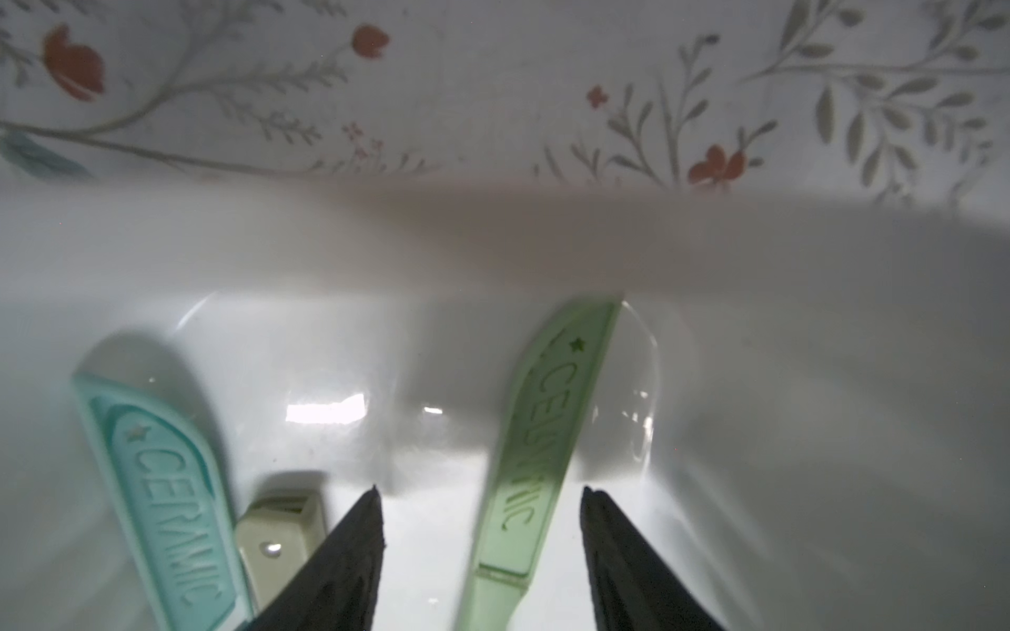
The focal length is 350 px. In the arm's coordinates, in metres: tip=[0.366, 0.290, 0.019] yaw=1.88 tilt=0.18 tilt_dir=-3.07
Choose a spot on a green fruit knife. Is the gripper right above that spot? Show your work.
Green fruit knife: pixel (541, 436)
Going straight down, the gripper lands at: (491, 500)
Offset right in the picture ≈ 0.012 m
Offset up in the picture ≈ 0.019 m
Picture right, in the arm's axes = (cos(yaw), sin(yaw)) = (cos(1.88), sin(1.88)) = (-0.304, 0.953)
Picture up, in the arm's axes = (-sin(yaw), cos(yaw)) = (-0.953, -0.304)
Move = offset right × picture right + offset up × picture up = 0.012 × (-0.304, 0.953) + 0.019 × (-0.953, -0.304) = (-0.022, 0.006) m
New position = tip + move = (0.366, 0.290) + (-0.022, 0.006) = (0.344, 0.296) m
Distance to move = √((-0.022)² + 0.006²) = 0.023 m
Lined up (within 0.02 m)? 0.023 ≥ 0.02, so no
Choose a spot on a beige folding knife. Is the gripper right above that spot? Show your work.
Beige folding knife: pixel (284, 523)
Going straight down, the gripper lands at: (491, 500)
Offset right in the picture ≈ -0.054 m
Offset up in the picture ≈ -0.001 m
Picture right, in the arm's axes = (cos(yaw), sin(yaw)) = (cos(1.88), sin(1.88)) = (-0.304, 0.953)
Picture up, in the arm's axes = (-sin(yaw), cos(yaw)) = (-0.953, -0.304)
Move = offset right × picture right + offset up × picture up = -0.054 × (-0.304, 0.953) + (-0.001) × (-0.953, -0.304) = (0.017, -0.051) m
New position = tip + move = (0.366, 0.290) + (0.017, -0.051) = (0.383, 0.239) m
Distance to move = √(0.017² + (-0.051)²) = 0.054 m
Lined up (within 0.02 m)? 0.054 ≥ 0.02, so no
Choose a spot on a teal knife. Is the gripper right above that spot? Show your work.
Teal knife: pixel (158, 491)
Going straight down, the gripper lands at: (491, 500)
Offset right in the picture ≈ -0.080 m
Offset up in the picture ≈ 0.013 m
Picture right, in the arm's axes = (cos(yaw), sin(yaw)) = (cos(1.88), sin(1.88)) = (-0.304, 0.953)
Picture up, in the arm's axes = (-sin(yaw), cos(yaw)) = (-0.953, -0.304)
Move = offset right × picture right + offset up × picture up = -0.080 × (-0.304, 0.953) + 0.013 × (-0.953, -0.304) = (0.012, -0.080) m
New position = tip + move = (0.366, 0.290) + (0.012, -0.080) = (0.378, 0.210) m
Distance to move = √(0.012² + (-0.080)²) = 0.081 m
Lined up (within 0.02 m)? 0.081 ≥ 0.02, so no
